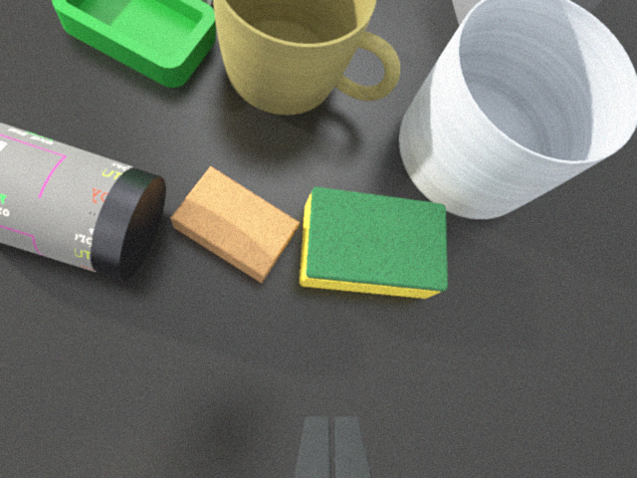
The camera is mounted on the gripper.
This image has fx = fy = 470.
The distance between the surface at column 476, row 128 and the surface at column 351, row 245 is 0.097 metres.
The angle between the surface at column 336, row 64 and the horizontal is 87°.
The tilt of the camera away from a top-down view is 20°.
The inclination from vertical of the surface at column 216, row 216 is 90°.
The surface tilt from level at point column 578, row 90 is 89°.
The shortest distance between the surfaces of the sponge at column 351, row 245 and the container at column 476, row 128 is 0.015 metres.
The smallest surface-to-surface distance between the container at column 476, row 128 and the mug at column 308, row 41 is 0.018 metres.
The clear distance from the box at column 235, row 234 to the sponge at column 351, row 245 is 0.005 metres.
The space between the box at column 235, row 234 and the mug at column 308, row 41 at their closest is 0.061 metres.
